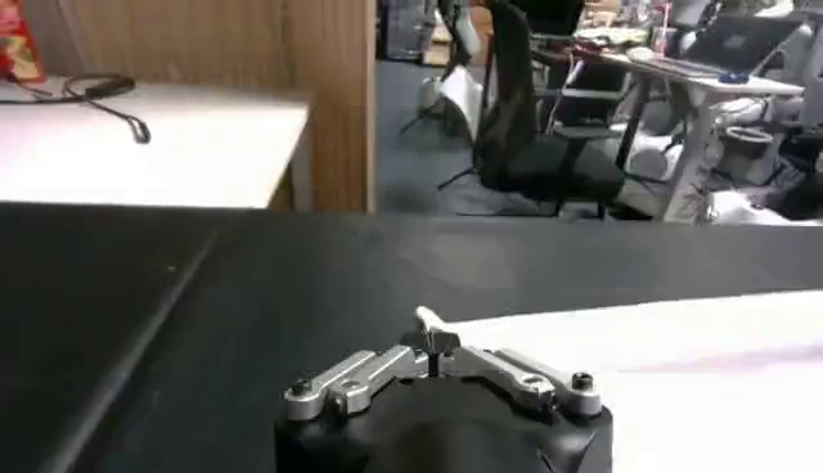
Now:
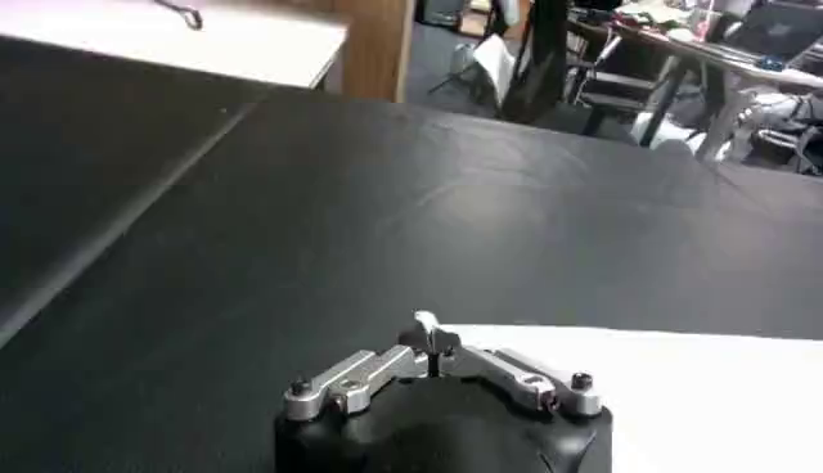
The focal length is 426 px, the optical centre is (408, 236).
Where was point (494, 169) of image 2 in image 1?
[486, 296]
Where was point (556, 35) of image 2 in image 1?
[520, 75]
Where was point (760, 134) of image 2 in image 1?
[730, 132]
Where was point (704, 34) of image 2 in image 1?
[662, 50]
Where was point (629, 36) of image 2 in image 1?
[591, 60]
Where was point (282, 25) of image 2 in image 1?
[239, 116]
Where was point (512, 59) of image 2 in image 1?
[479, 87]
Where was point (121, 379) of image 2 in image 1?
out of view
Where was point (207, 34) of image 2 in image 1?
[156, 146]
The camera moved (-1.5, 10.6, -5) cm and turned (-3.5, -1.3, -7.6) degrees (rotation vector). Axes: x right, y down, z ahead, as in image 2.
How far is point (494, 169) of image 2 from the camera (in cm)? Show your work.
In image 1: (486, 296)
Lens distortion: small
Without the rotation = (486, 296) rotated by (3.5, 1.3, 7.6) degrees = (488, 280)
Parallax in y = 280 - 169 = 111 px
Pixels from centre = 280 - 236 = 44 px
Depth = (focal length · move down - pixels from centre · move ahead) / parallax = (426 · 10.6 - 44 · (-5)) / 111 = (4515.6 - (-220)) / 111 = 4735.6 / 111 = 42.7 cm
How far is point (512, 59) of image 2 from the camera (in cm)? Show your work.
In image 1: (479, 87)
Lens distortion: small
Without the rotation = (479, 87) rotated by (3.5, 1.3, 7.6) degrees = (512, 68)
Parallax in y = 68 - 59 = 9 px, too small to triangulate
Estimated depth ≈ 325.3 cm
